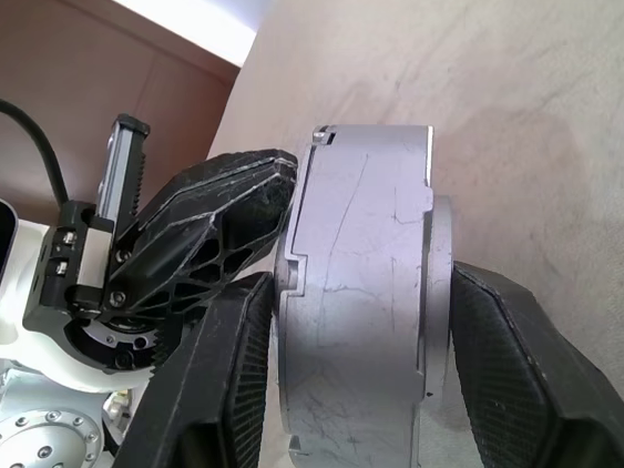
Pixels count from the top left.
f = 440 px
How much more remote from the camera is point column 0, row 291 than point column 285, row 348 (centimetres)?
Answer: Around 5.5 centimetres.
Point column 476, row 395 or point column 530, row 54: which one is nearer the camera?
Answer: Point column 476, row 395.
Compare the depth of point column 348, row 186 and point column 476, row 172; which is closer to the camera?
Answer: Point column 348, row 186.
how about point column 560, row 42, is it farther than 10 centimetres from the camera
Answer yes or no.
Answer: Yes.
